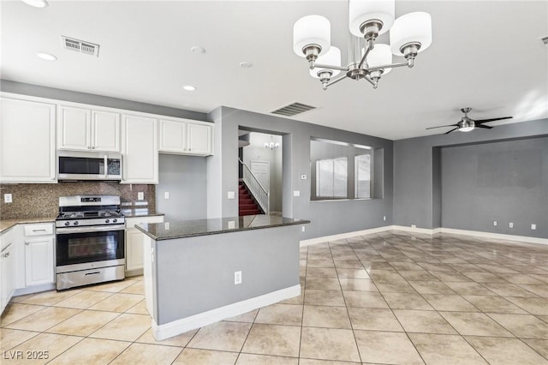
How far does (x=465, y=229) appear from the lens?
7.23 metres

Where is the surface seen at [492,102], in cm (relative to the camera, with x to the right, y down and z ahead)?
(359, -131, 443)

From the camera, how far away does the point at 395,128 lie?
650cm

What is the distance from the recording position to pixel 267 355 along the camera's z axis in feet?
6.89

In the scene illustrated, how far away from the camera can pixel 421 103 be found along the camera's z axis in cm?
449

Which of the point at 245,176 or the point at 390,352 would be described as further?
the point at 245,176

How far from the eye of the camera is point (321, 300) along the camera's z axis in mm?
3098

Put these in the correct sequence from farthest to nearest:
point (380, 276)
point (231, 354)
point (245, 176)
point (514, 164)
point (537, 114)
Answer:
point (245, 176) > point (514, 164) > point (537, 114) > point (380, 276) > point (231, 354)

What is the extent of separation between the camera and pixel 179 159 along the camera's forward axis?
15.3 feet

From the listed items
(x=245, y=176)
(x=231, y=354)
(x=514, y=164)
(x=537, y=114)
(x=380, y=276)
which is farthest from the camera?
(x=245, y=176)

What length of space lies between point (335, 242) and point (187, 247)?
14.7ft

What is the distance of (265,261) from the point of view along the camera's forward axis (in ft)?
9.72

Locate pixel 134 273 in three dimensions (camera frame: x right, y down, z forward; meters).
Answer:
(-2.03, 1.32, 3.92)

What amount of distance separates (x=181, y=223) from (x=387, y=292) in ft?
8.54

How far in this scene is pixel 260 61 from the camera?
2.96 m

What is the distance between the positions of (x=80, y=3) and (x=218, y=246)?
2265mm

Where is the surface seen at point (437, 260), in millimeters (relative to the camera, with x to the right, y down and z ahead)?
(2897, 1376, 4789)

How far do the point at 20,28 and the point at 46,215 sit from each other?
2.38 metres

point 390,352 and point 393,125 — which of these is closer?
point 390,352

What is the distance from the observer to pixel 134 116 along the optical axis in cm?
397

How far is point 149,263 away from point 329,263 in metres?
2.98

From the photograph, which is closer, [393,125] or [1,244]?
[1,244]

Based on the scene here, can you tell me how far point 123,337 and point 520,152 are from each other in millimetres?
8444
